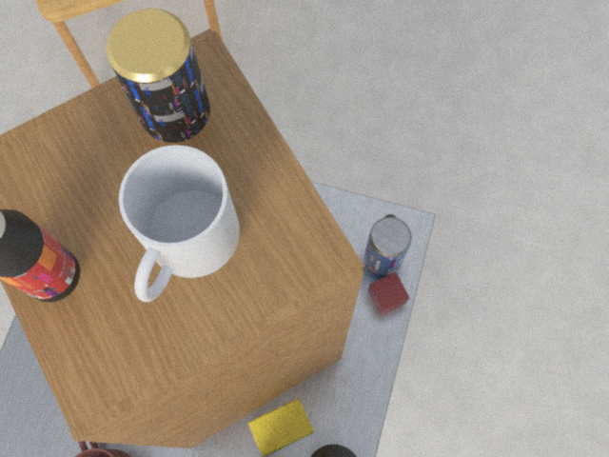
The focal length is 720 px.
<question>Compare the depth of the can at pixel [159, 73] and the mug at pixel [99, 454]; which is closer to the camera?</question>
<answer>can</answer>
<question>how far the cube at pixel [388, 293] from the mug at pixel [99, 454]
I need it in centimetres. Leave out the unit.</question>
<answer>52</answer>
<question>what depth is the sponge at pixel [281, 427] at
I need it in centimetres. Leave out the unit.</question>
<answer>112</answer>
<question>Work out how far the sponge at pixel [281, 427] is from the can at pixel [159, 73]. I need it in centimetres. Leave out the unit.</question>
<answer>72</answer>
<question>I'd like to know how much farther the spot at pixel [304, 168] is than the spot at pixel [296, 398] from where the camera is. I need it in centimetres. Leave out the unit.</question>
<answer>95</answer>
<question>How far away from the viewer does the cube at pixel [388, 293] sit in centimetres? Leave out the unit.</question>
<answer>117</answer>
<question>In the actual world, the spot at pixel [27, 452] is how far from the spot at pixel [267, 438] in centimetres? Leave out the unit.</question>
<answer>38</answer>
